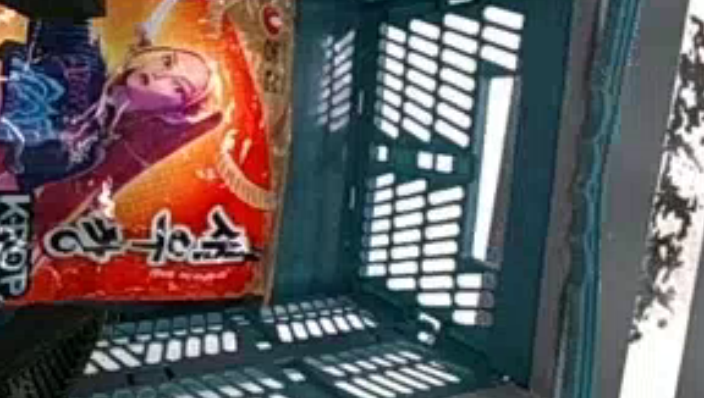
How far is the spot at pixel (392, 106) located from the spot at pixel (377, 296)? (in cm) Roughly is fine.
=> Around 11 centimeters, point to point.
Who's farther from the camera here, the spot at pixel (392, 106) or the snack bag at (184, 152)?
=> I think the spot at pixel (392, 106).
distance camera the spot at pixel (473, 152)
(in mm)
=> 264 millimeters, roughly.
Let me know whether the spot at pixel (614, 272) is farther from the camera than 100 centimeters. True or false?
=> true
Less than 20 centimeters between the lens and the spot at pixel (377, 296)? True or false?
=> false
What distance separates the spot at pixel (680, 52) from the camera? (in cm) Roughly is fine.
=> Close to 199 centimeters.
